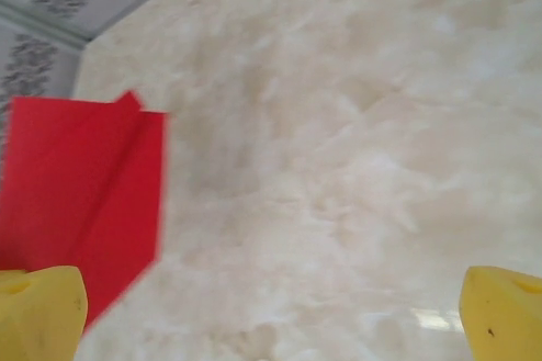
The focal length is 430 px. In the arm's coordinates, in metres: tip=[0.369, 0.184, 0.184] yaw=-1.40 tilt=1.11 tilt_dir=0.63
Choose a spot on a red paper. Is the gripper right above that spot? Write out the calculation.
Red paper: pixel (79, 198)
Where the gripper would land: (513, 319)
Error right in the picture ≈ -0.169 m
Error up in the picture ≈ 0.064 m
Picture right, in the arm's axes = (cos(yaw), sin(yaw)) = (cos(-1.40), sin(-1.40)) = (0.170, -0.985)
Picture up, in the arm's axes = (-sin(yaw), cos(yaw)) = (0.985, 0.170)
Move = error right × picture right + error up × picture up = -0.169 × (0.170, -0.985) + 0.064 × (0.985, 0.170) = (0.034, 0.177) m
Goal = tip + move = (0.369, 0.184) + (0.034, 0.177) = (0.403, 0.361) m
Distance to move = √(0.034² + 0.177²) = 0.180 m
Lined up (within 0.02 m)? 0.180 ≥ 0.02, so no
